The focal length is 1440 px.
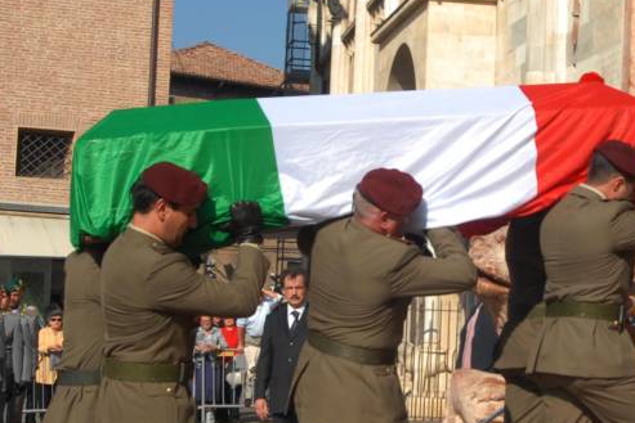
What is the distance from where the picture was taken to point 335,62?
130 ft

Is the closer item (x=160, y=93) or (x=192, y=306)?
(x=192, y=306)

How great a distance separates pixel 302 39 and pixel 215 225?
4922 centimetres

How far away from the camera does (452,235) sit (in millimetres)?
5810

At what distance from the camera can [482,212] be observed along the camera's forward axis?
6.30 m

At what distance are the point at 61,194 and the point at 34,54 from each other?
7.50 ft

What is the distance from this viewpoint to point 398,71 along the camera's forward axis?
2663 cm

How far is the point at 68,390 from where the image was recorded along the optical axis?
5.41 metres

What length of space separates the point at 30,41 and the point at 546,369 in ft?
62.3

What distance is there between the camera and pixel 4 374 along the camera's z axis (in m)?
13.3

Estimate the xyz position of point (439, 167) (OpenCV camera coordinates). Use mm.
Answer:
(541, -194, 6340)

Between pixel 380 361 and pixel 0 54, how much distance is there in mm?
18881

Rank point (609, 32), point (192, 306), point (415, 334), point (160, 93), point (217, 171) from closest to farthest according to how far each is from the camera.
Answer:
point (192, 306), point (217, 171), point (609, 32), point (415, 334), point (160, 93)

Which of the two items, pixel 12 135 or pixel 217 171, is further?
pixel 12 135

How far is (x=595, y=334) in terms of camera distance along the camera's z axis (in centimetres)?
566

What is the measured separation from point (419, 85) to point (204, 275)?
63.1ft

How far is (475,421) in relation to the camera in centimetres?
796

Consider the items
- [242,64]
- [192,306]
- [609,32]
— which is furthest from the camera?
[242,64]

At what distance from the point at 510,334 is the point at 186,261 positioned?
1690 mm

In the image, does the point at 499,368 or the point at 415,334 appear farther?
the point at 415,334

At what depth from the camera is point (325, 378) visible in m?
5.46

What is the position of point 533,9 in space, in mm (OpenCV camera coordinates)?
(2944, -2754, 19447)

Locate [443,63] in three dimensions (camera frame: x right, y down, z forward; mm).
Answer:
(2048, -2402, 23261)
